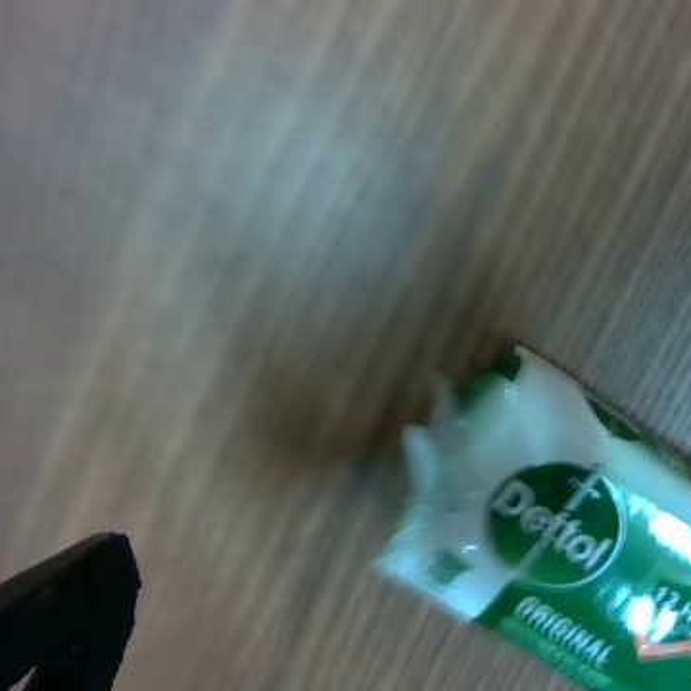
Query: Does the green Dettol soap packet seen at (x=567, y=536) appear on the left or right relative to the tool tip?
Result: Right
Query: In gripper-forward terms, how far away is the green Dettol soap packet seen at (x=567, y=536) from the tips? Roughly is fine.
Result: 0.03 meters
